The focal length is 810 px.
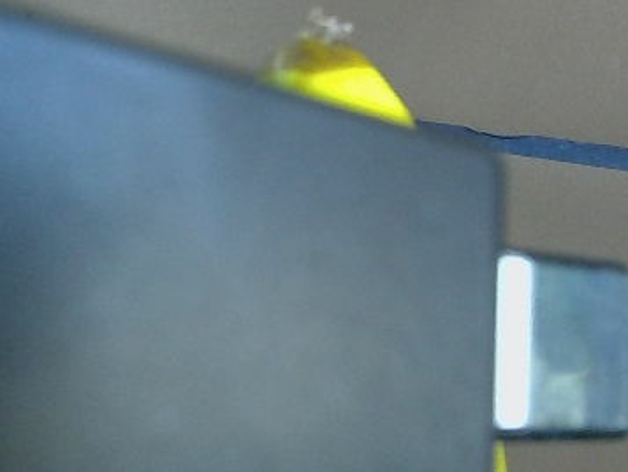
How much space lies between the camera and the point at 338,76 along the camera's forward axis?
11.4 centimetres

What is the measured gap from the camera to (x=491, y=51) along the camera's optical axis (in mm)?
377

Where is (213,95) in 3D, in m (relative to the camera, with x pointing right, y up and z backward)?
(-0.006, 0.008, -0.047)

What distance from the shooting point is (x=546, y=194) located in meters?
0.356

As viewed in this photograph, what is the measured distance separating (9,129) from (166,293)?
0.039ft

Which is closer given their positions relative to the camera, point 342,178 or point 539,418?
point 342,178

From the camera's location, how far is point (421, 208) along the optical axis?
5.6 cm

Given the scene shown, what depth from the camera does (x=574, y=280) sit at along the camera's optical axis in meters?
0.084

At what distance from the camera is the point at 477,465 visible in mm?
59

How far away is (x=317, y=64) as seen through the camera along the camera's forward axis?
117 millimetres

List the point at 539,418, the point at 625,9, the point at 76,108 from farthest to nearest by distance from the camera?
1. the point at 625,9
2. the point at 539,418
3. the point at 76,108

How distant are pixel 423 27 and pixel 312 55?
0.287m

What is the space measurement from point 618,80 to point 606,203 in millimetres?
55

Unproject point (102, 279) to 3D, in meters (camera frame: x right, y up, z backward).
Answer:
(-0.011, -0.002, -0.043)

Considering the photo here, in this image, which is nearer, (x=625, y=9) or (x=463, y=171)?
(x=463, y=171)

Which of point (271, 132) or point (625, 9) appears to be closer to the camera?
point (271, 132)

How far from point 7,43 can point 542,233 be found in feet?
1.094

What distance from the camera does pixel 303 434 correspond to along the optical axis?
50mm

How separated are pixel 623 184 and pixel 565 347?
0.284 meters

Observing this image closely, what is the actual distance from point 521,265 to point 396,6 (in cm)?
34.0

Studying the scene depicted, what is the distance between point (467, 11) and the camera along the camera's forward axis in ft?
1.262

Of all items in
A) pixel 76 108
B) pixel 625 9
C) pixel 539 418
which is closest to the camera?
pixel 76 108

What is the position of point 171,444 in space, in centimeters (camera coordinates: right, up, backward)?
(-0.8, -1.1, -4.5)
